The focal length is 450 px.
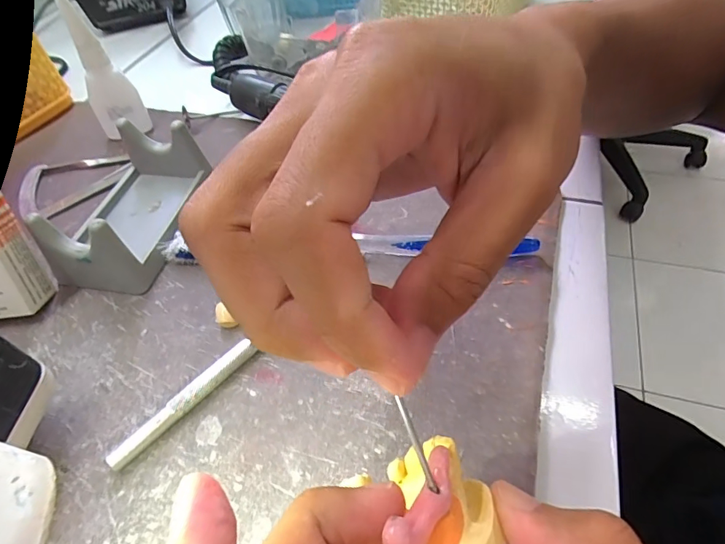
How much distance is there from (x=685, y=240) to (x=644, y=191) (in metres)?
0.165

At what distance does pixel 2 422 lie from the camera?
14.8cm

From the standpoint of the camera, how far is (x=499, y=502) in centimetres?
11.3

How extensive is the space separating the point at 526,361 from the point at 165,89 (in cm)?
53.0

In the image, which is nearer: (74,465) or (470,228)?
(470,228)

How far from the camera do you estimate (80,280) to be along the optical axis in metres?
0.231

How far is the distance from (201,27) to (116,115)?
8.88 inches

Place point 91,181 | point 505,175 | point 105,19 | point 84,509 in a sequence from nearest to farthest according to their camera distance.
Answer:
point 505,175
point 84,509
point 91,181
point 105,19

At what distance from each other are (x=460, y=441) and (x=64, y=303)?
205mm

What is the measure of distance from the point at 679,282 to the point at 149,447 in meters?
1.342

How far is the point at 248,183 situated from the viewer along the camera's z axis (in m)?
0.104

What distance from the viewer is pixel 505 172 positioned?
0.366ft

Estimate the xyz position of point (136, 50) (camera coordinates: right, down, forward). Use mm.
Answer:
(-250, -245, 495)

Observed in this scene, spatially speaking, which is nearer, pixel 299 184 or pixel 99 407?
pixel 299 184

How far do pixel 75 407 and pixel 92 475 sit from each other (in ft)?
0.112

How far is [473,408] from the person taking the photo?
179mm

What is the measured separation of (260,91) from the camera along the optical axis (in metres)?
0.299

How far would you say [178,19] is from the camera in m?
0.472

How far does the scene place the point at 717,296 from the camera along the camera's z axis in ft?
3.719

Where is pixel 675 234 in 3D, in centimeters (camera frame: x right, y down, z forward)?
(83.5, -9.9, 119.3)

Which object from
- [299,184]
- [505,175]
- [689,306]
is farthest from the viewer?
[689,306]

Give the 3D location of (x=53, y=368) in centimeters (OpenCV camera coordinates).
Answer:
(-14.1, 4.4, 20.4)

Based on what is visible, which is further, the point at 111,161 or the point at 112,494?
the point at 111,161
